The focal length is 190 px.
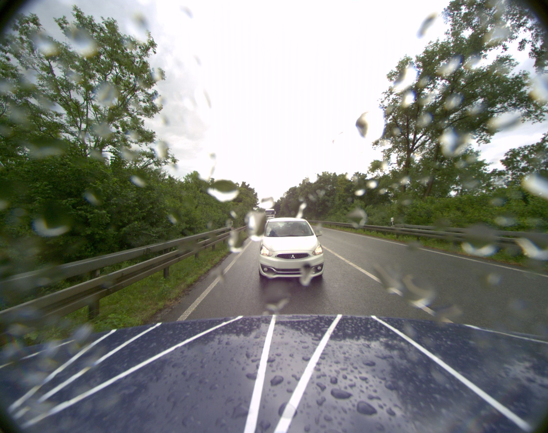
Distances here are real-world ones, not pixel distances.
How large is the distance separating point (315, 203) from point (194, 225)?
33.5 meters

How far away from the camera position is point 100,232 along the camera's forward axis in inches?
204

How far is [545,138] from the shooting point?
73.3 feet

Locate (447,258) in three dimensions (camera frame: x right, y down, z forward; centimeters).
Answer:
(619, 141, 692)

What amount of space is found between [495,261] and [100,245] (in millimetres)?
12392

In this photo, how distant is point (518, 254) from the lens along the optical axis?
19.4 feet

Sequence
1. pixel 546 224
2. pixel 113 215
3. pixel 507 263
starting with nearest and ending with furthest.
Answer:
1. pixel 113 215
2. pixel 507 263
3. pixel 546 224

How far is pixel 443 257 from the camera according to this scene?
697 centimetres

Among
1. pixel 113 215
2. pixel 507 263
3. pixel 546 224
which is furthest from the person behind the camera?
pixel 546 224

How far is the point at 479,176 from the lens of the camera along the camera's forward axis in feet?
71.3

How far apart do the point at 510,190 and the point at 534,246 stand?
6.39 m

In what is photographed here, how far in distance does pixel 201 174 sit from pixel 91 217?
34.2 metres

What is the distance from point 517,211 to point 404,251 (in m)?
4.24

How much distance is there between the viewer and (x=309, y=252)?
460 cm

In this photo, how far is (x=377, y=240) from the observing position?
38.4 feet

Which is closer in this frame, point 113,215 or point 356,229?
point 113,215

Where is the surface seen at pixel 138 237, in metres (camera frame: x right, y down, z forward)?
(-4.37, 0.61, 6.17)

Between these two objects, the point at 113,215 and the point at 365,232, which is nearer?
the point at 113,215

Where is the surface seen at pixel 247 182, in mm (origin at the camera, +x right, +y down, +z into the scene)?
(-7842, -10134, 53773)

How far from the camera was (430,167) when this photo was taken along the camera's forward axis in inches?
883

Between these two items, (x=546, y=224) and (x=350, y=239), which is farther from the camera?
(x=350, y=239)

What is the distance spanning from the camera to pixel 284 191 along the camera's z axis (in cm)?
7968

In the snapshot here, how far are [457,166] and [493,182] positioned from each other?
7.71 meters
